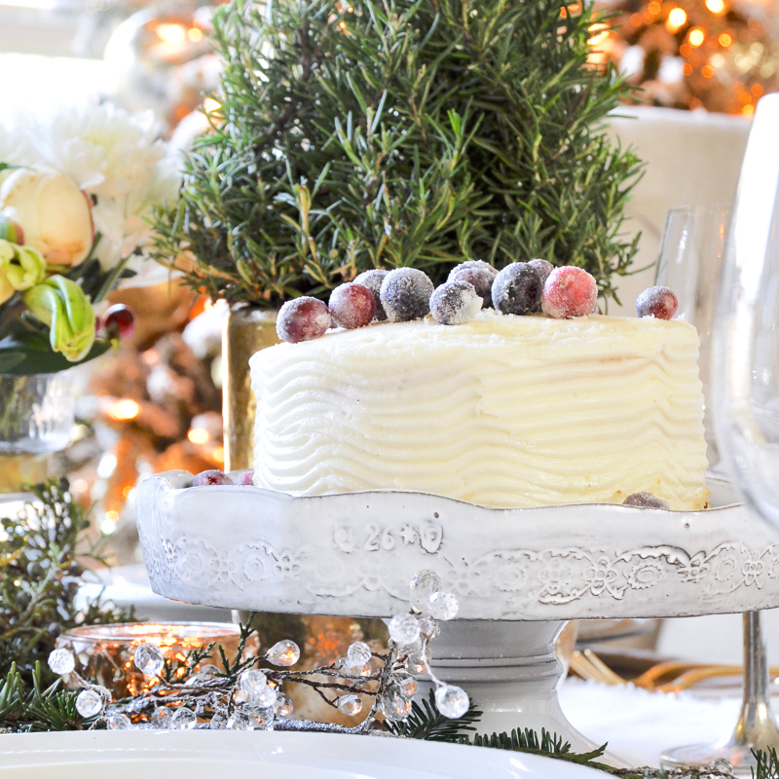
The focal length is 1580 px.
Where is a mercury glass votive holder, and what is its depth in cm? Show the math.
Location: (127, 636)
Edges: (58, 646), (255, 638)
Size in pixels = sqrt((255 - 58)^2 + (646 - 638)^2) = 197 px
Physical size ≈ 8.1 cm
Depth = focal length * physical size / size in pixels = 1580 * 8.1 / 197 = 65.0 cm
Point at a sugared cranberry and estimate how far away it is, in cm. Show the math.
Location: (302, 319)
Edges: (276, 328), (329, 312)
Size in pixels = sqrt((329 - 276)^2 + (328 - 312)^2) = 55 px
Physical size ≈ 2.3 cm
Depth = focal length * physical size / size in pixels = 1580 * 2.3 / 55 = 66.1 cm
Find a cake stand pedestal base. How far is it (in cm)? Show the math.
Location: (507, 674)
Edges: (439, 623), (620, 761)
Size in pixels = sqrt((620 - 439)^2 + (761 - 623)^2) = 228 px
Physical size ≈ 9.1 cm
Depth = focal length * physical size / size in pixels = 1580 * 9.1 / 228 = 63.1 cm
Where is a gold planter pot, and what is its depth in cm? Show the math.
Location: (238, 379)
Edges: (234, 468), (249, 307)
Size in pixels = sqrt((249 - 234)^2 + (468 - 307)^2) = 162 px
Physical size ≈ 8.2 cm
Depth = focal length * physical size / size in pixels = 1580 * 8.2 / 162 = 80.0 cm
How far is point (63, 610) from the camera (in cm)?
74.8
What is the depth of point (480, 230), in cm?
75.3
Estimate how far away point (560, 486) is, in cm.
59.4
